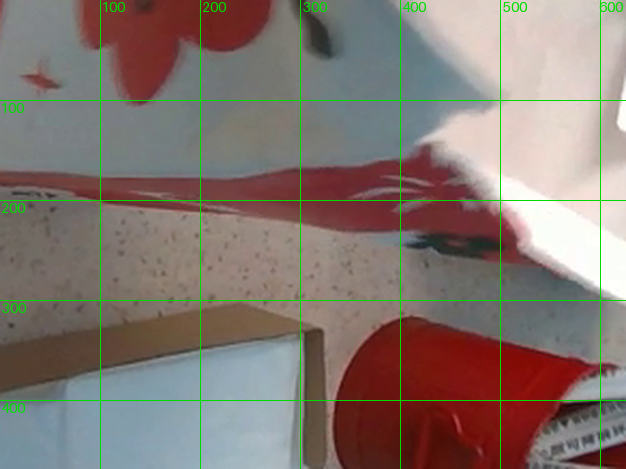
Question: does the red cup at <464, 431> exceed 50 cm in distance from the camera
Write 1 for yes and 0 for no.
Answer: 0

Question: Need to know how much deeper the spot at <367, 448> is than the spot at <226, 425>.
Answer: 8.0 cm.

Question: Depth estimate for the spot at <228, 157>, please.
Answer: 10.1 cm.

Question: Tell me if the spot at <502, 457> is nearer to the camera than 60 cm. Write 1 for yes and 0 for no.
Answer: 1

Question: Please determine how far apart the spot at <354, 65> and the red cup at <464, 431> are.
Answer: 30.1 cm.

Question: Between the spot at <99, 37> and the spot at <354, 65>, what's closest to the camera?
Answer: The spot at <354, 65>.

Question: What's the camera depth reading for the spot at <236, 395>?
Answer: 32.7 cm.

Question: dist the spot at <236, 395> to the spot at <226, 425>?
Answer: 1.2 cm.

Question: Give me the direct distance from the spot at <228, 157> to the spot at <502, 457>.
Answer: 27.5 cm.

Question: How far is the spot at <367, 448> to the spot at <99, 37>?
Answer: 32.0 cm.

